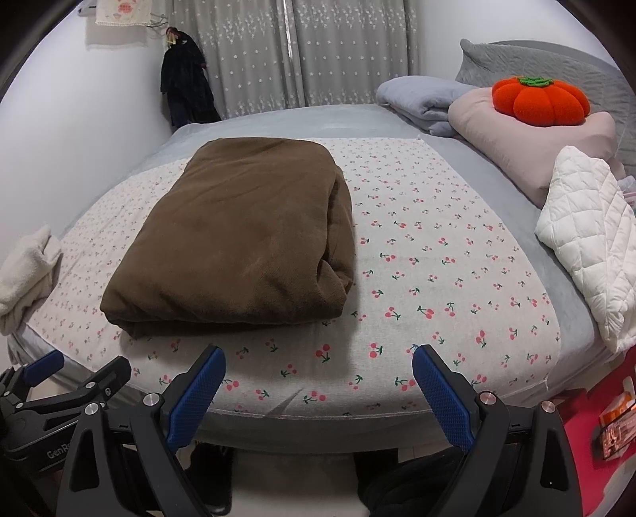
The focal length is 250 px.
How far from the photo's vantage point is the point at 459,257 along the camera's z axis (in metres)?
0.29

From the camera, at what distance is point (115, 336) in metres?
0.23

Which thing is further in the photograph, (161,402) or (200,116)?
(200,116)

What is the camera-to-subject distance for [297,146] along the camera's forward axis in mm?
325

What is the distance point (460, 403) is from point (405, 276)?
219mm

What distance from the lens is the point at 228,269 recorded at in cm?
19.7

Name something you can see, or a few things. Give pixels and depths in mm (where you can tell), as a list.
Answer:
- brown garment (239, 235): 220 mm
- orange pumpkin pillow (539, 102)

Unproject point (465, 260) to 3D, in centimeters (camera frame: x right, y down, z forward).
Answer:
(19.3, -2.3, 28.3)

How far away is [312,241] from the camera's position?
0.20 metres

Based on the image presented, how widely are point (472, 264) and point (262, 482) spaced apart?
2.381ft

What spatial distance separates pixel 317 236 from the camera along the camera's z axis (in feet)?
0.67

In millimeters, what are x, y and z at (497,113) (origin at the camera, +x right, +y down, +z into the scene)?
(565, -527, 483)

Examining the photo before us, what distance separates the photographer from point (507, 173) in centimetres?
48.4

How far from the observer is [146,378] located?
203mm

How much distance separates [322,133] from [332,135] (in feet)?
0.18

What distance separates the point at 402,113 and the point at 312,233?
1.14m

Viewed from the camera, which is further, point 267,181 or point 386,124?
point 386,124

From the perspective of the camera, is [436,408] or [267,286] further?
[267,286]
